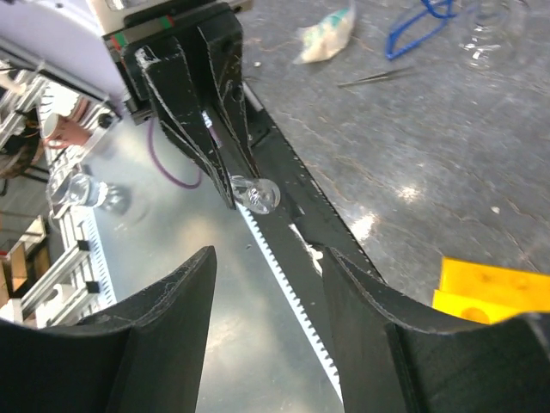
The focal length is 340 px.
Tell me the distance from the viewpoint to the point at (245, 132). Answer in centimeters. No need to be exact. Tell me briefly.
22 cm from the camera.
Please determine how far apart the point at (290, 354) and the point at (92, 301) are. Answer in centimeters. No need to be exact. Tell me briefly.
~47 cm
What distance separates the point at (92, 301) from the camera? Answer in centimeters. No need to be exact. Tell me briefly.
Close to 71 cm.
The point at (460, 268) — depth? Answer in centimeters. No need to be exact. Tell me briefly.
The camera is 37 cm from the point at (460, 268).
